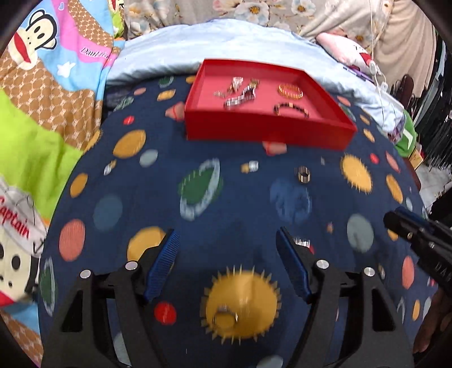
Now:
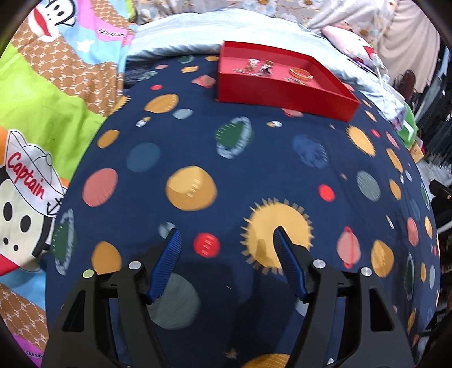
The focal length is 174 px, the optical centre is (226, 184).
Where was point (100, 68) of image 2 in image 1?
[78, 95]
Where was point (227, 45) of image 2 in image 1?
[208, 64]
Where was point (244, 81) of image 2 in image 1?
[214, 117]
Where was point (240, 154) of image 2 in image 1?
[203, 214]
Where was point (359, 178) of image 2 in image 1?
[349, 225]
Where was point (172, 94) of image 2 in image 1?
[141, 131]
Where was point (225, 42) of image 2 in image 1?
[205, 60]
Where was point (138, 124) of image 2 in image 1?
[104, 171]
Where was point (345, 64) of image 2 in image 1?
[341, 75]
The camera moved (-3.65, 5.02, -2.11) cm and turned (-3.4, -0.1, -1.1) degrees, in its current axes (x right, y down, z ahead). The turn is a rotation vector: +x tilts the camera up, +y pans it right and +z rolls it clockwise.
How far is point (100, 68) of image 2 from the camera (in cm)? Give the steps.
Match in image 1: (78, 95)
Lens distortion: too large to triangulate
Depth by eye: about 25.9 cm
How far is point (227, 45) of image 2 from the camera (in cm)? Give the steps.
Match in image 1: (208, 64)
Lens distortion: too large to triangulate
Depth by eye: about 32.7 cm
